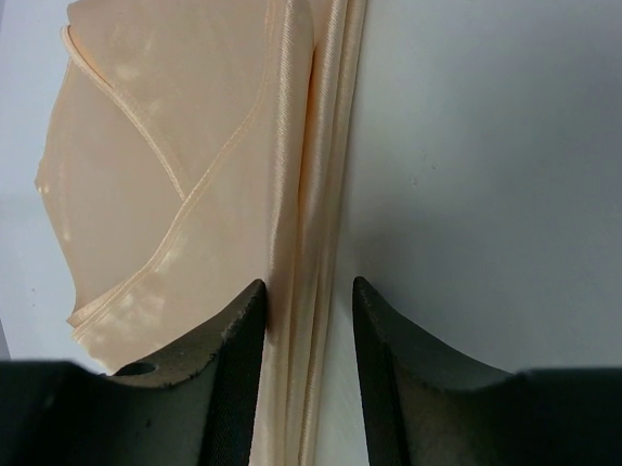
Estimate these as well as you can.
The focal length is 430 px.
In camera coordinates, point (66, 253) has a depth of 35.4 centimeters.
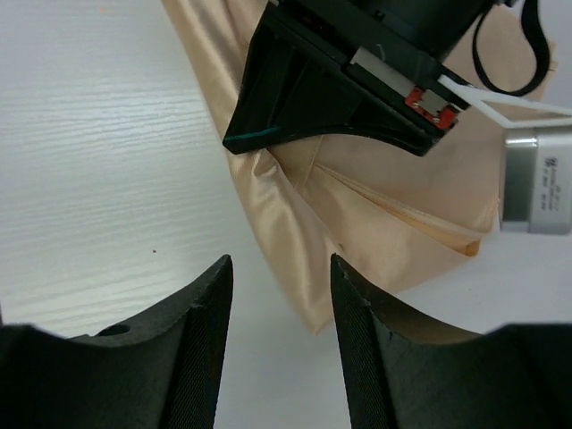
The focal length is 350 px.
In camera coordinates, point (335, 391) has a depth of 24.9 centimeters.
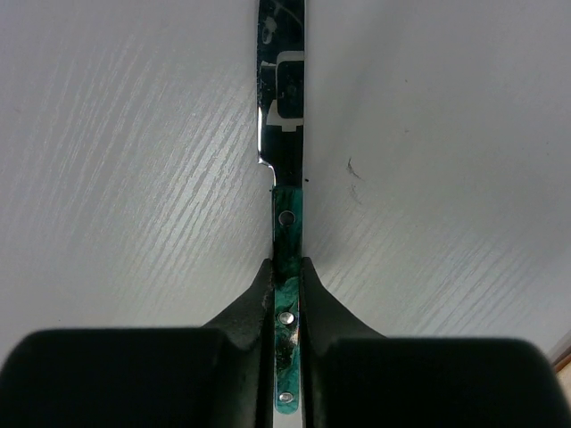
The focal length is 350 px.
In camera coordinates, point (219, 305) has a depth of 15.8 centimeters.
